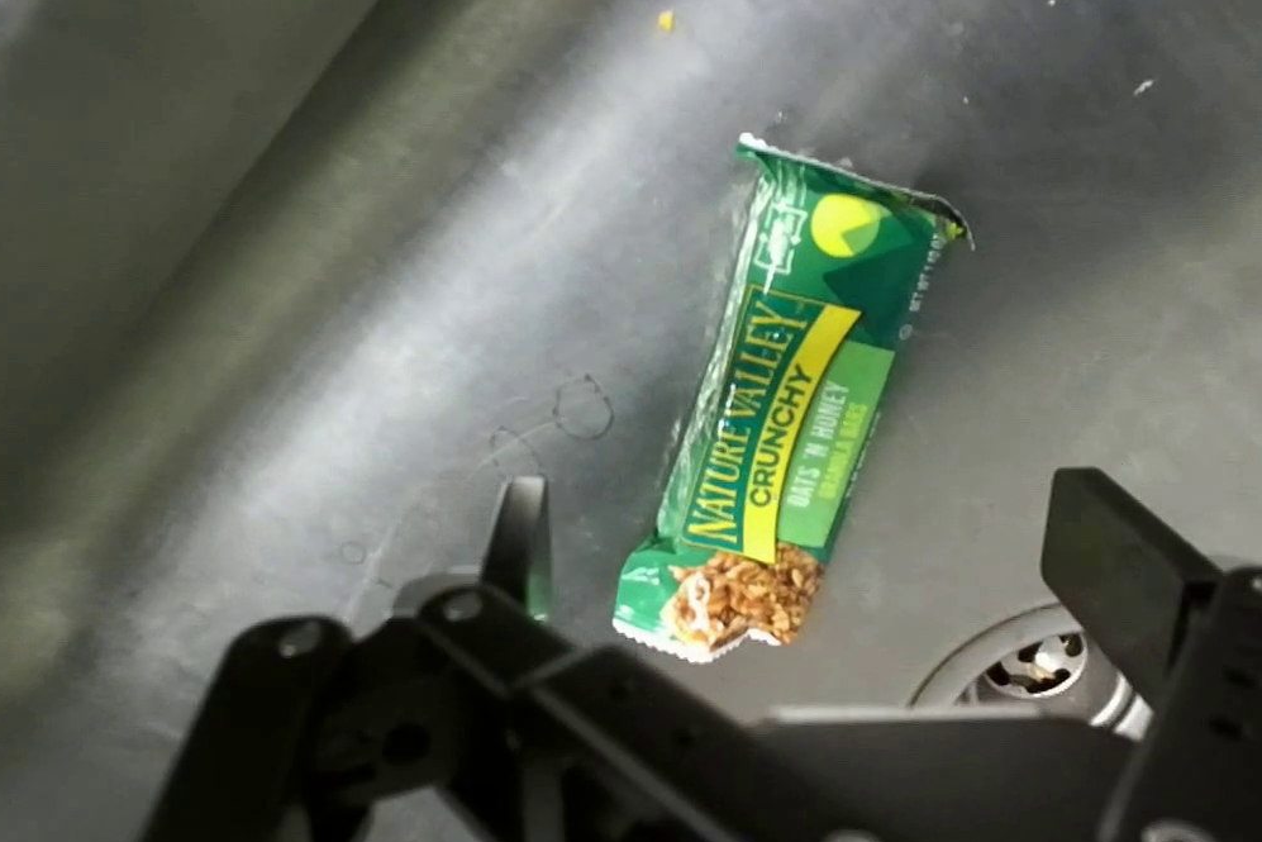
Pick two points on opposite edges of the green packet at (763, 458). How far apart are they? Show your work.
True size: about 12.5 cm
Endpoints: (698, 660), (857, 175)
Apparent size = sqrt((857 - 698)^2 + (660 - 175)^2) = 510 px
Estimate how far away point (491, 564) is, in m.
0.130
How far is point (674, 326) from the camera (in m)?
0.224
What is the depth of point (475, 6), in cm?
19.8
